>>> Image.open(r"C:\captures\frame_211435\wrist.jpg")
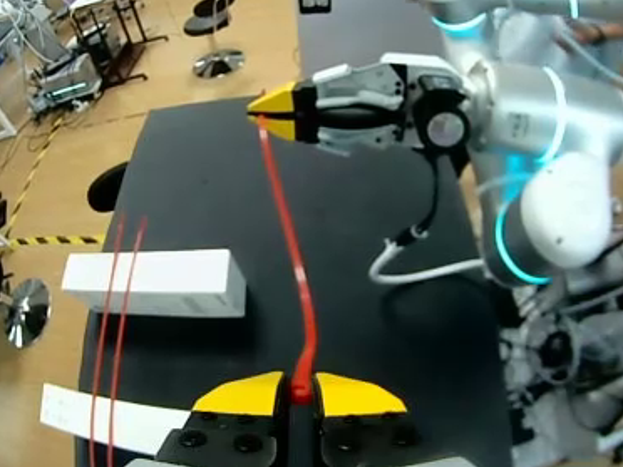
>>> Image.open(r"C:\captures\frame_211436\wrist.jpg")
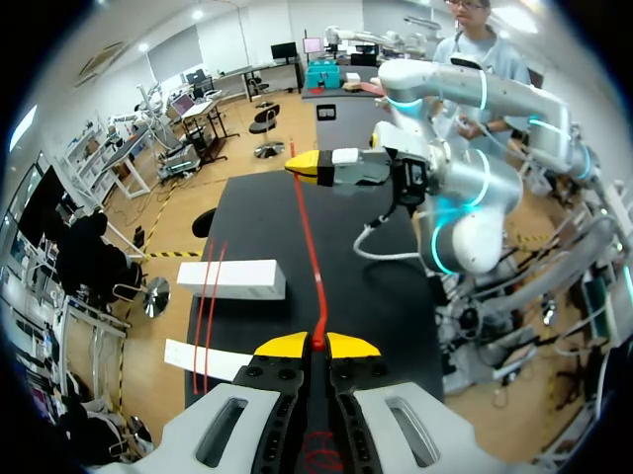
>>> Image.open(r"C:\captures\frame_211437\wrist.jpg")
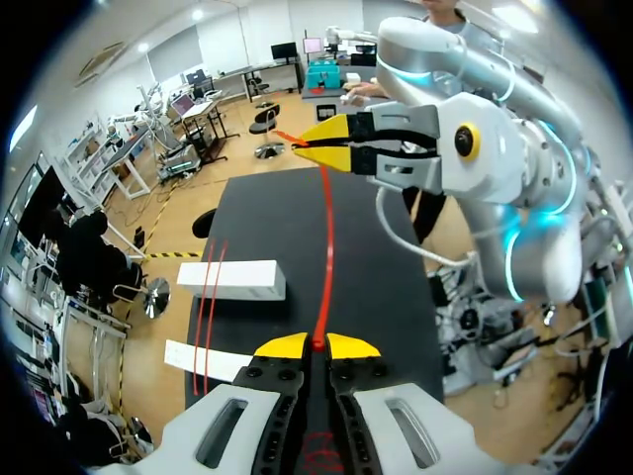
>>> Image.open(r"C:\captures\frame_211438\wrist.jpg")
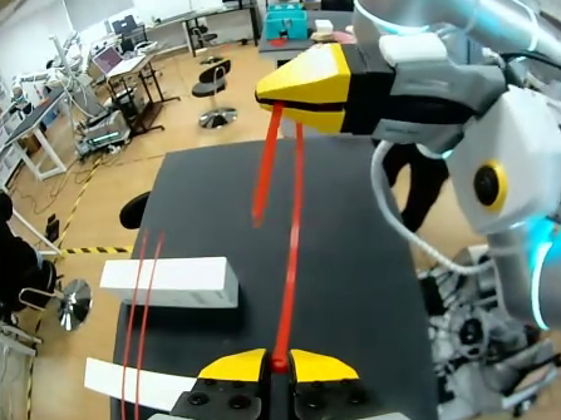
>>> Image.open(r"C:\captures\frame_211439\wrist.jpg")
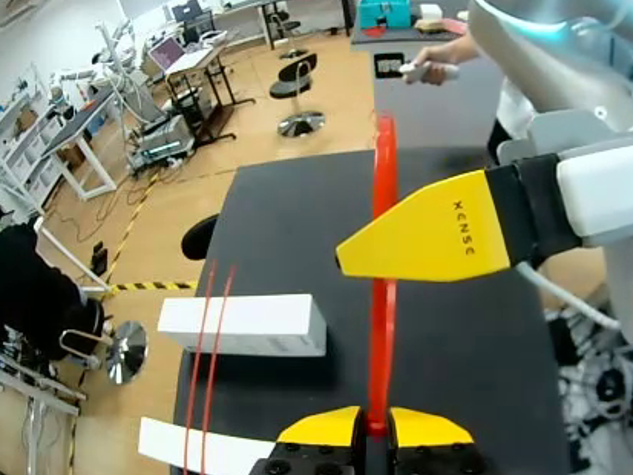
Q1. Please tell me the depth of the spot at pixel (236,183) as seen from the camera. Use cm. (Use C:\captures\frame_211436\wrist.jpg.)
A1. I'd say 80.0 centimetres.

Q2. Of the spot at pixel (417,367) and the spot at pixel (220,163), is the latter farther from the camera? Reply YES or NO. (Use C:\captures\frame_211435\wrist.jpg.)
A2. YES.

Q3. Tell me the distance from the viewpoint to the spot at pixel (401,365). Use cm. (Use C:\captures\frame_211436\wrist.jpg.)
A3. It's 41.7 centimetres away.

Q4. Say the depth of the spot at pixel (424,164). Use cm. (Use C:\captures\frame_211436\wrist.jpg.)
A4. I'd estimate 23.6 centimetres.

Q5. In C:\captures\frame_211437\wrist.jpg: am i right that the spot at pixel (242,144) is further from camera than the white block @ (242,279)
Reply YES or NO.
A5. YES.

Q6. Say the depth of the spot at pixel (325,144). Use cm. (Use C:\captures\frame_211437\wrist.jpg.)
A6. Around 16.0 centimetres.

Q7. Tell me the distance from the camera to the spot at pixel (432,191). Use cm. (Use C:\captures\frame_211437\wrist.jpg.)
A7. Somewhere near 15.9 centimetres.

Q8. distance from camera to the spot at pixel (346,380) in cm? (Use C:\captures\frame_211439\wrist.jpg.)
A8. Depth: 48.8 centimetres.

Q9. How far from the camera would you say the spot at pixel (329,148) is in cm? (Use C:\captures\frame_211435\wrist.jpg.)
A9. It's about 30.7 centimetres away.

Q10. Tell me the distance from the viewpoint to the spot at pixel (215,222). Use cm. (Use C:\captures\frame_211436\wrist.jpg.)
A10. About 69.4 centimetres from the camera.

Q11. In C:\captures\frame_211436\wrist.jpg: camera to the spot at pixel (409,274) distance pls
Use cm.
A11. Approximately 54.3 centimetres.

